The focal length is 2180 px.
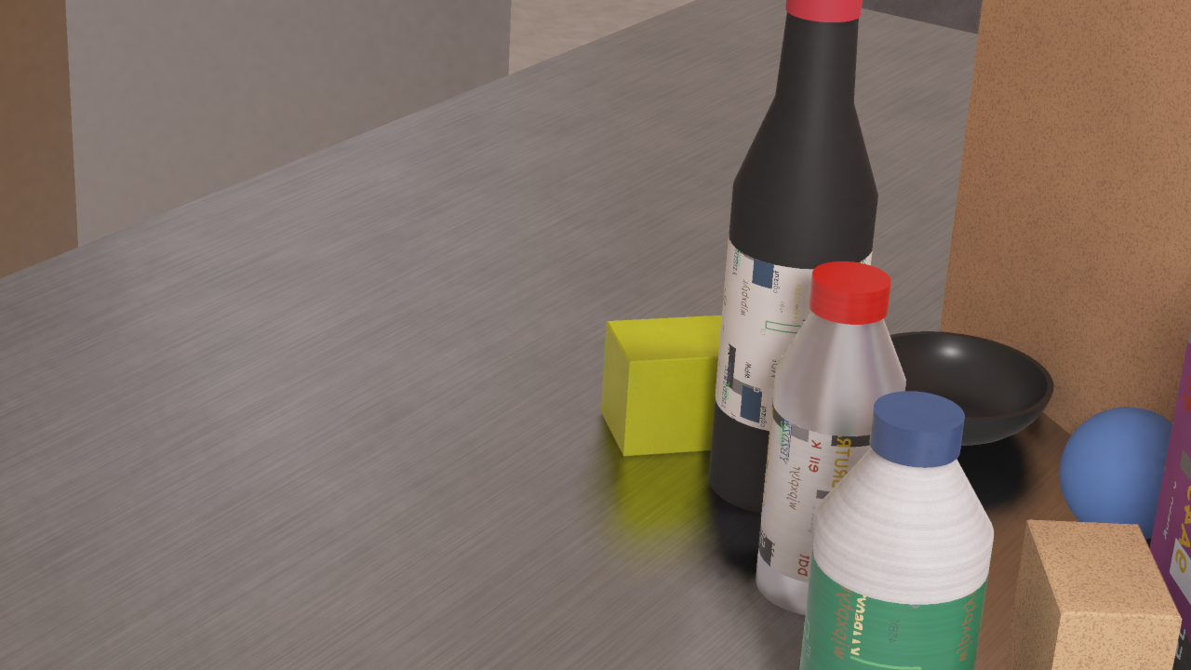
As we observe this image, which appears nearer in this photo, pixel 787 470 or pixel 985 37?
pixel 787 470

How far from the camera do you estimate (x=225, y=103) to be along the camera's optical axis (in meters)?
2.027

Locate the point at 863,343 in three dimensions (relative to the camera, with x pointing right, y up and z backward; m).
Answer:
(0.101, -0.003, -0.820)

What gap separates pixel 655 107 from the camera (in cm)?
140.9

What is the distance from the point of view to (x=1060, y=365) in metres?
1.017

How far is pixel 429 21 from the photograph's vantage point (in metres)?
2.260

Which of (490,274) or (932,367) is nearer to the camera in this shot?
(932,367)

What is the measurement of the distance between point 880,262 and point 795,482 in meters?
0.373

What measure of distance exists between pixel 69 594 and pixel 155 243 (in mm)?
353

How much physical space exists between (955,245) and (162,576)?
44.3 cm

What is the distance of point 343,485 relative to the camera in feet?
3.070

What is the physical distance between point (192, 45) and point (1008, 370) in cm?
112.2

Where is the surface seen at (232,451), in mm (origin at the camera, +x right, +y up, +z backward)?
(-160, -51, -958)

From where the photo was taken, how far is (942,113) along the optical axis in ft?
4.686

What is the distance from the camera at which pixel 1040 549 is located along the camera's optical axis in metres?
0.759

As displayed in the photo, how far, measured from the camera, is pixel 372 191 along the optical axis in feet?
4.099

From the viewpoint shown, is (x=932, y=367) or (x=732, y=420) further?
(x=932, y=367)

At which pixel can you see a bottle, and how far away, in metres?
(900, 549), 0.710 metres
